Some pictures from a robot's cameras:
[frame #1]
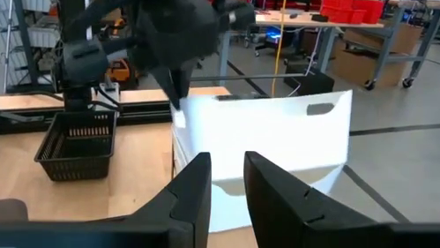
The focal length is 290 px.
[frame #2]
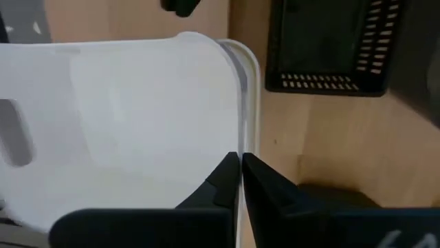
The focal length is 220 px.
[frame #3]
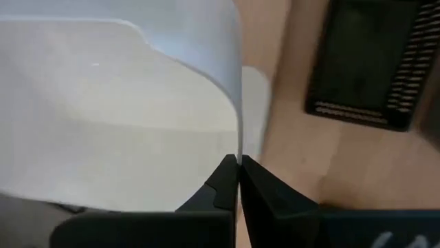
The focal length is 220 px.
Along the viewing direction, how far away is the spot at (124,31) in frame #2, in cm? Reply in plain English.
Roughly 22.0cm.
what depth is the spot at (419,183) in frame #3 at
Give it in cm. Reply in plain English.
Roughly 27.8cm.
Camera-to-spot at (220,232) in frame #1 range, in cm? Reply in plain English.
Close to 34.5cm.
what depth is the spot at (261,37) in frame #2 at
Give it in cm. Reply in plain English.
I'd say 25.1cm.
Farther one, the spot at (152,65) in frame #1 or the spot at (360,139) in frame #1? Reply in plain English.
The spot at (360,139) in frame #1 sits farther back.
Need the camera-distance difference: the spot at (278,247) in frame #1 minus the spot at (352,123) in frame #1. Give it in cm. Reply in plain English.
Depth difference is -248.0cm.
